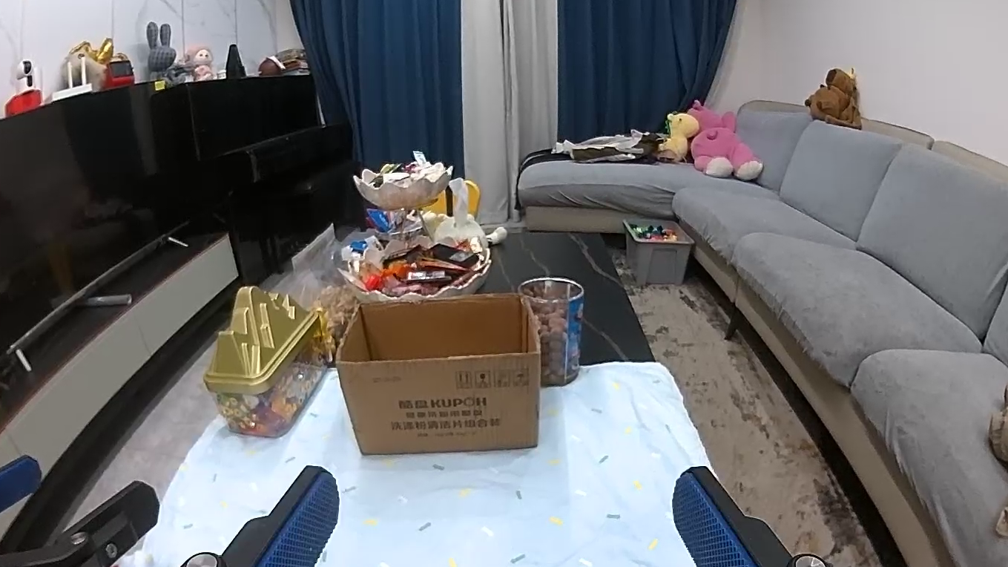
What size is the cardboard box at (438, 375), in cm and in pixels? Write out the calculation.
Real size ≈ 22.7 cm
Opposite edges: (340, 381), (539, 369)
Size in pixels = √((539 − 340)² + (381 − 369)²) = 199 px
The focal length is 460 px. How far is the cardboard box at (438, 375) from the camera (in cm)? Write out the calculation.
Distance = focal length × real size ÷ size in pixels = 460 × 22.7 ÷ 199 = 52.5 cm
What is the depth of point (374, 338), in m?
0.637
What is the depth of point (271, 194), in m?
1.994
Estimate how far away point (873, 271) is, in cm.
106.2
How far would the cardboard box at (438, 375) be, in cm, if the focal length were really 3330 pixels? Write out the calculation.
Distance = focal length × real size ÷ size in pixels = 3330 × 22.7 ÷ 199 = 379.9 cm
